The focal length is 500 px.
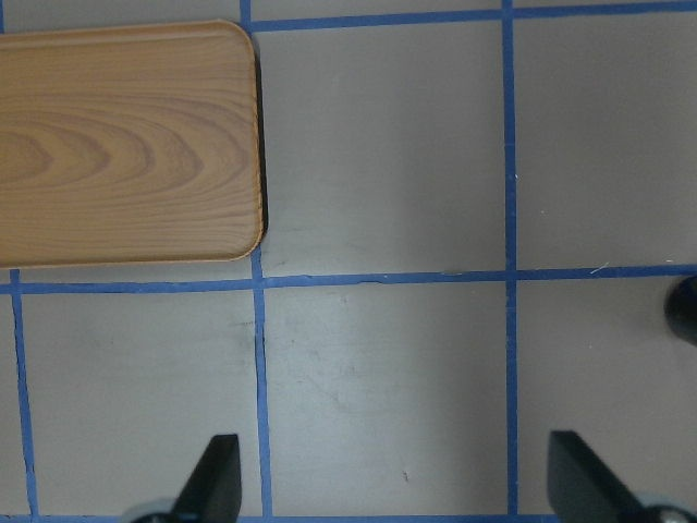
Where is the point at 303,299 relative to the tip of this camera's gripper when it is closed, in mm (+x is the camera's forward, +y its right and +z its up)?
(326, -60, 21)

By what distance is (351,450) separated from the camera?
1.622 ft

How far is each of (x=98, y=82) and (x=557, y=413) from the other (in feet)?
1.775

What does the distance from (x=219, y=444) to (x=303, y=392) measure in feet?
1.179

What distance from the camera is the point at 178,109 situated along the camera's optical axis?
47.7 centimetres

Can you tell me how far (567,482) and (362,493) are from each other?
405mm

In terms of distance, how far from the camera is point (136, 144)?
482 mm

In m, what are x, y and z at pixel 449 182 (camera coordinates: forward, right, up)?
(0.473, 0.090, 0.073)

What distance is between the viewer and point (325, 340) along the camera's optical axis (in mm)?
488

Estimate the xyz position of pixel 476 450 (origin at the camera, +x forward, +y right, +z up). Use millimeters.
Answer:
(489, 120, -184)

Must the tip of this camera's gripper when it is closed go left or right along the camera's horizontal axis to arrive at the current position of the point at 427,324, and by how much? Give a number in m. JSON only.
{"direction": "right", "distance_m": 0.059}

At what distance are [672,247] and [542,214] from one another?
0.124 m

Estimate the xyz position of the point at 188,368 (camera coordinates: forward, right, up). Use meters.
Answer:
(0.496, -0.162, -0.107)

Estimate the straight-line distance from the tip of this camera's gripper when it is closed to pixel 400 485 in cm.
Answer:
37.3

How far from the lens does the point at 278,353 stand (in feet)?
1.611

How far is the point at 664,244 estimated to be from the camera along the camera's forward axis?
468 millimetres

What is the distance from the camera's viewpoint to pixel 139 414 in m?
0.502

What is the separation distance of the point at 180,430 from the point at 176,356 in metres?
0.075

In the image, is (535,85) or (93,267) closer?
(535,85)

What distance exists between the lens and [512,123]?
467 mm

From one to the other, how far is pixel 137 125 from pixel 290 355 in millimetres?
264

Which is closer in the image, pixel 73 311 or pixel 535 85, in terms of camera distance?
pixel 535 85

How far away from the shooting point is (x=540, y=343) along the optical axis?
1.572ft

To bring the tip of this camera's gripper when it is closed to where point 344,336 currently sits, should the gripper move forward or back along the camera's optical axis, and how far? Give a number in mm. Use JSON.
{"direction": "forward", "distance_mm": 326}
